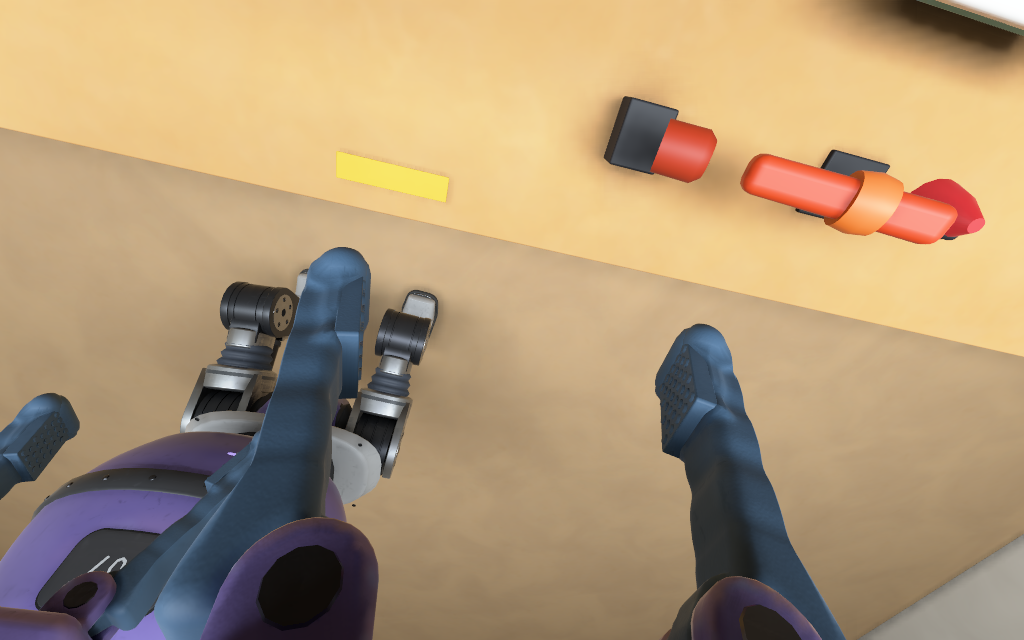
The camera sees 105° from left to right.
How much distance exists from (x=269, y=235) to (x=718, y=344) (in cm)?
136.7

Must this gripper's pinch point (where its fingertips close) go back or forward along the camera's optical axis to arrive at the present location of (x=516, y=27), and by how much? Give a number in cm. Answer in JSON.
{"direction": "forward", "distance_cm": 16.9}

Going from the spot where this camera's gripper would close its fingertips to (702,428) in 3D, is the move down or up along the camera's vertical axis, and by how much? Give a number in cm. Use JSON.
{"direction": "down", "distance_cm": 2.7}

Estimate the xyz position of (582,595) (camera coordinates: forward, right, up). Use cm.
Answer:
(234.1, 41.4, -162.0)

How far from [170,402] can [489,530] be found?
149.5cm

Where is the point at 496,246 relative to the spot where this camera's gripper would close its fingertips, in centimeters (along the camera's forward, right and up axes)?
(108.2, -5.1, 22.6)

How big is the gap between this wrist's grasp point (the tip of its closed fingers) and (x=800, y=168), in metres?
0.235

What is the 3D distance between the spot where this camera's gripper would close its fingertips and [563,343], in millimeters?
1284

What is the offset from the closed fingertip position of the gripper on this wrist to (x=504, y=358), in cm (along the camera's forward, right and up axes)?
(130.5, -3.1, -13.9)

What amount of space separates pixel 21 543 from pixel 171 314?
42.93 inches

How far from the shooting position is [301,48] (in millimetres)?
312

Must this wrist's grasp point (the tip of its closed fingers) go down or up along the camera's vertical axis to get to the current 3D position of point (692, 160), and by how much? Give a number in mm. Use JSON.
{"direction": "up", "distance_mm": 107}

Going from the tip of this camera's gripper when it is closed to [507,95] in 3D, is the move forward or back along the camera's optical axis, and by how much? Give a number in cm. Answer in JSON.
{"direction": "forward", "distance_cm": 19.3}

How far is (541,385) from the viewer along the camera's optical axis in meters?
1.506

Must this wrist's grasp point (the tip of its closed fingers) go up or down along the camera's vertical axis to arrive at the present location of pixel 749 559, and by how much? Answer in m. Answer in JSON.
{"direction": "down", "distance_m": 0.041}

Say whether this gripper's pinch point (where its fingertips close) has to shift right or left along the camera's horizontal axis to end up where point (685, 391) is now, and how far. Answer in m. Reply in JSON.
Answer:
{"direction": "right", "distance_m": 0.044}

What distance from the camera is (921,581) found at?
223.9 centimetres

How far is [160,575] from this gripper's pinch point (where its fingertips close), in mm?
196

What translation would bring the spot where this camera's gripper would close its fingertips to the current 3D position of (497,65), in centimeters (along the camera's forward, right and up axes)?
(18.2, -1.6, 20.4)

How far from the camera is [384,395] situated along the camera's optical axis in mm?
914
